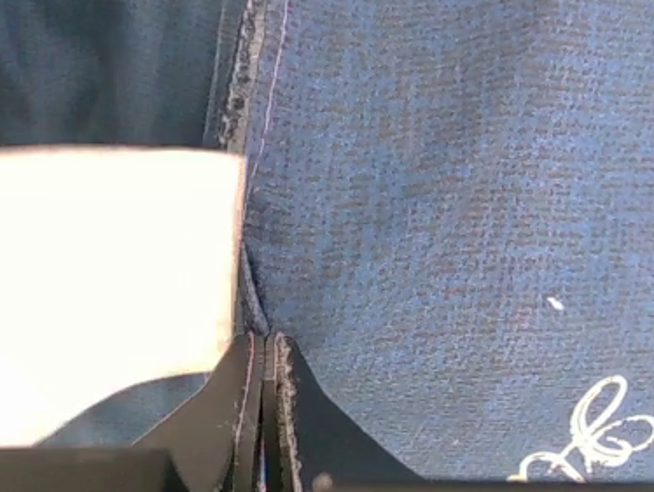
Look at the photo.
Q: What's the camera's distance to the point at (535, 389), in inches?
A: 6.9 inches.
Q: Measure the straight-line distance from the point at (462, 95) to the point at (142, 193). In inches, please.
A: 3.0 inches.
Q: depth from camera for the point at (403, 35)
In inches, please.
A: 6.1 inches.
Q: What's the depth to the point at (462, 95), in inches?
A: 6.3 inches.
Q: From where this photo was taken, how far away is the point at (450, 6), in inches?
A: 6.2 inches.
